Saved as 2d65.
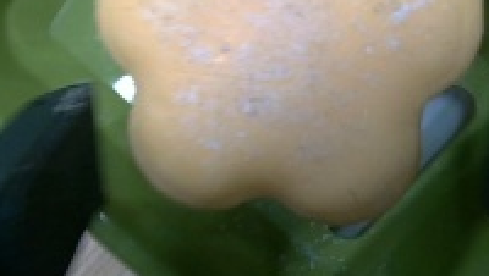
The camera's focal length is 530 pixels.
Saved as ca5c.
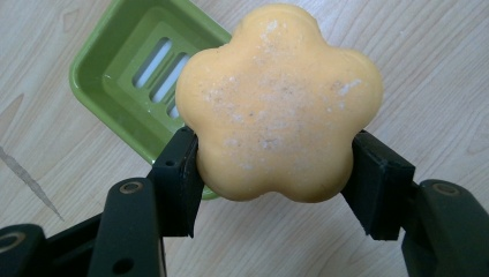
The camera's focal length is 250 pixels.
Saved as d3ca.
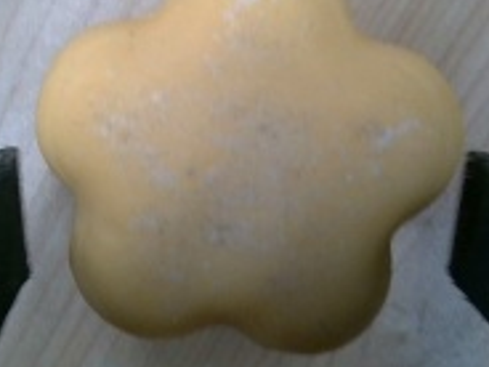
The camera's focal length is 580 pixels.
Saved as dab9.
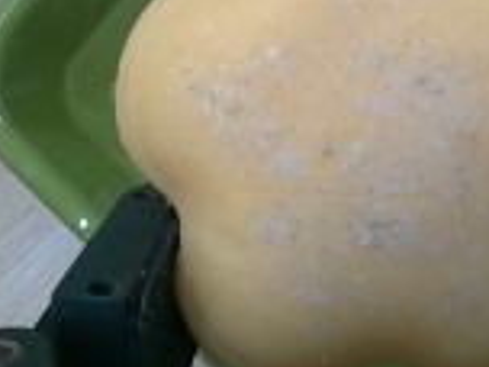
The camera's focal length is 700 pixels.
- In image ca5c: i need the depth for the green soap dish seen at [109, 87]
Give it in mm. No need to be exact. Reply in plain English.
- Approximately 178 millimetres.
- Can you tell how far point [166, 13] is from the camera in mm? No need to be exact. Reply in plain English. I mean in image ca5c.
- 172 millimetres or so.
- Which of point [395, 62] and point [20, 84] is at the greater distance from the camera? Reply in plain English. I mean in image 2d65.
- That's point [20, 84].
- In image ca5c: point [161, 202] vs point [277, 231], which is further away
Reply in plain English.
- Point [277, 231] is further.
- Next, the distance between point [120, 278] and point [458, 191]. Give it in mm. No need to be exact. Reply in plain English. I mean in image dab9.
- My estimate is 35 millimetres.
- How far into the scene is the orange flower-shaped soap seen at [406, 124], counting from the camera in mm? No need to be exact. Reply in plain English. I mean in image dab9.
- Approximately 67 millimetres.
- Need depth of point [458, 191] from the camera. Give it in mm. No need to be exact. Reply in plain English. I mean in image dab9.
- Looks like 67 millimetres.
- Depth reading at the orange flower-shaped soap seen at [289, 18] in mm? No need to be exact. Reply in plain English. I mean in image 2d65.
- Around 82 millimetres.
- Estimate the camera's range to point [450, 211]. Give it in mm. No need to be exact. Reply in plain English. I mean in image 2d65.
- I'd estimate 121 millimetres.
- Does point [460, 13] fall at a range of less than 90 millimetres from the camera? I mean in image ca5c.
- no
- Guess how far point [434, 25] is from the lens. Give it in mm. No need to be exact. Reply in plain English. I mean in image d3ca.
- Roughly 109 millimetres from the viewpoint.
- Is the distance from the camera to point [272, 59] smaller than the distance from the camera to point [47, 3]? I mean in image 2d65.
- yes
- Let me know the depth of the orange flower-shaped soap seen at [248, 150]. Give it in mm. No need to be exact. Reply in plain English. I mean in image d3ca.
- 78 millimetres, roughly.
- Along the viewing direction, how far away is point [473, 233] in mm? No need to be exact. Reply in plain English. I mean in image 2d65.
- The depth is 117 millimetres.
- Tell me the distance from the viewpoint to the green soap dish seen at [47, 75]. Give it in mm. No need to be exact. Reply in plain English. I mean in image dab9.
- Maybe 143 millimetres.
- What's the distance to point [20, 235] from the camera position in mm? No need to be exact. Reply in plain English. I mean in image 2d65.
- It's about 66 millimetres away.
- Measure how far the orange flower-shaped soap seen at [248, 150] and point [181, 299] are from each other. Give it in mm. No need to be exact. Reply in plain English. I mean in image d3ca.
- Around 23 millimetres, point to point.
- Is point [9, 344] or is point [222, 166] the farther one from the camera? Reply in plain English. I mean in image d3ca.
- That's point [9, 344].
